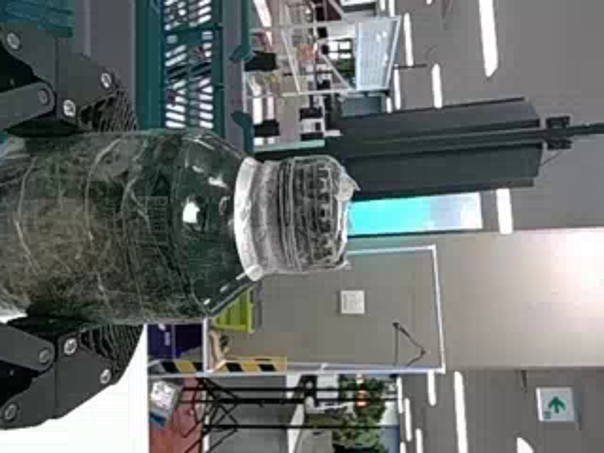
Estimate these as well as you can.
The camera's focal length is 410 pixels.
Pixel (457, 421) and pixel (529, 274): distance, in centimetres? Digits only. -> 256.6
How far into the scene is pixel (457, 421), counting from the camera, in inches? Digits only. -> 158.1
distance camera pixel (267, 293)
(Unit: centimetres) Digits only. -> 226.4
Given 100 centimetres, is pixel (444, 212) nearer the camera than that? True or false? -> false
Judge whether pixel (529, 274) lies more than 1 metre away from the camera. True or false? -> true
